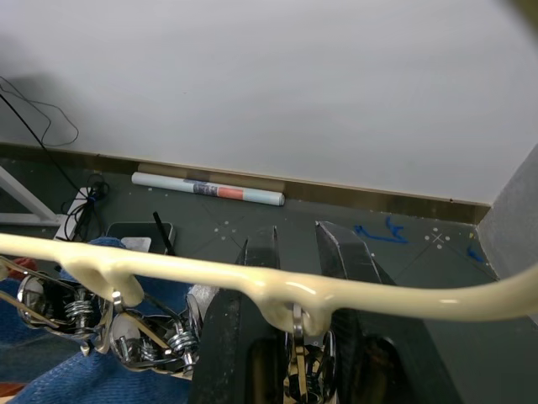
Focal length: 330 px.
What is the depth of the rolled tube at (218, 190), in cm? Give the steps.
Physical size ≈ 59.3 cm
Edge pixels: (131, 177), (285, 200)
Size in the image = sqrt((285 - 131)^2 + (200 - 177)^2) = 156 px
Depth = focal length * physical size / size in the image = 330 * 59.3 / 156 = 125.4 cm
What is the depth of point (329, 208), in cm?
114.0
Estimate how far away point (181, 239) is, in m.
1.099
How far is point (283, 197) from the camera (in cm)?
116.3
